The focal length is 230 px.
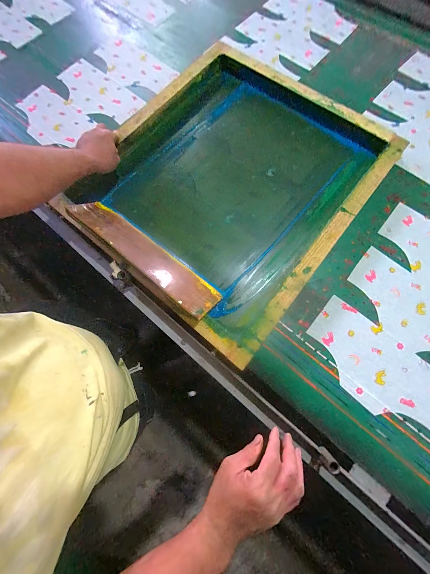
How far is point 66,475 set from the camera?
0.258 m

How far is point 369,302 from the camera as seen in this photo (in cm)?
54.4

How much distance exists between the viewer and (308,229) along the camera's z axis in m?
0.584

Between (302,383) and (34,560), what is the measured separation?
1.496 ft

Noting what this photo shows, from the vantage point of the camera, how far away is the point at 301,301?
1.768 feet

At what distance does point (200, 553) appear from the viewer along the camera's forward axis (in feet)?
1.005

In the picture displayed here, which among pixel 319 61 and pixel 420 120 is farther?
pixel 319 61

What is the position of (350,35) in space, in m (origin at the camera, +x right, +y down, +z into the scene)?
(0.464, -0.863, 0.786)

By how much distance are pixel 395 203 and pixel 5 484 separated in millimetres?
851

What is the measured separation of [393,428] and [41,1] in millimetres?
1831

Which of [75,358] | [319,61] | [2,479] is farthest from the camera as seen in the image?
[319,61]

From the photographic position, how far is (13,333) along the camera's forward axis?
0.280 meters

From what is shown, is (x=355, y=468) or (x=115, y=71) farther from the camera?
(x=115, y=71)

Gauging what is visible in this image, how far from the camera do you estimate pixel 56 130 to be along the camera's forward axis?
68.5 cm

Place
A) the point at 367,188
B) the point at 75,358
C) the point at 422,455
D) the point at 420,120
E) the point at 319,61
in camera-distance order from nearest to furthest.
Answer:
the point at 75,358
the point at 422,455
the point at 367,188
the point at 420,120
the point at 319,61

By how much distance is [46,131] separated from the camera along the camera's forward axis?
0.695 metres

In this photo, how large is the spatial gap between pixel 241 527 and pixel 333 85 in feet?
3.711

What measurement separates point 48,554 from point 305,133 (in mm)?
896

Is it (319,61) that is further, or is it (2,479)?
(319,61)

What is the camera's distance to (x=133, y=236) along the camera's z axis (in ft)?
1.743

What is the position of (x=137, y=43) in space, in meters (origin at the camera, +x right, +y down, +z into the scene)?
(-0.287, -0.898, 0.831)

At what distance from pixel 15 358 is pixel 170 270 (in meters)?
0.303

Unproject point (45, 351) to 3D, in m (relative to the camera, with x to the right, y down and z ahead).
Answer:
(-0.224, 0.085, 0.307)
